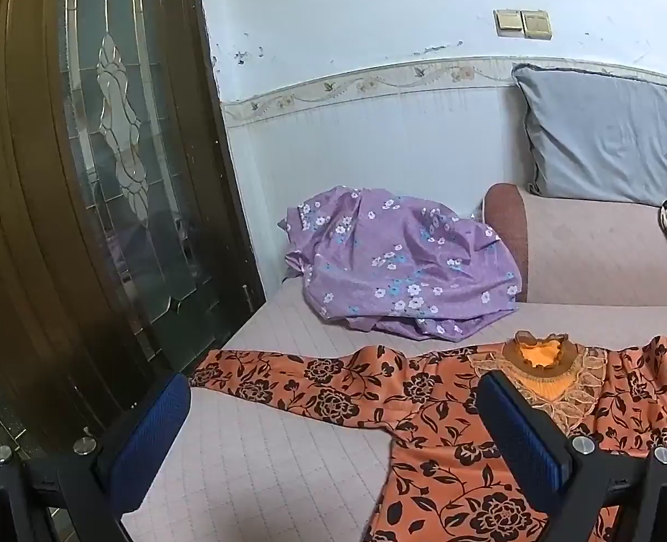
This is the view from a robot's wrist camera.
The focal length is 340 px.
Depth comparison of the brown glazed door @ (57,145) and the pink quilted sofa seat @ (278,465): the farther is the brown glazed door.
In camera coordinates, the crumpled purple flowered cloth @ (399,266) has a depth of 72.8 cm.
Relative to the camera, the spot at (82,391) sits at a depth of 62.7 cm.
In this photo, of the spot at (519,144) and the spot at (609,345), the one closer to the camera is the spot at (609,345).
The depth of the spot at (165,67) is 81.0 cm.
For the spot at (215,222) versus the spot at (141,191), closer to the camera is the spot at (141,191).
The estimated depth of the spot at (585,278) from the camera is 61.9 cm.
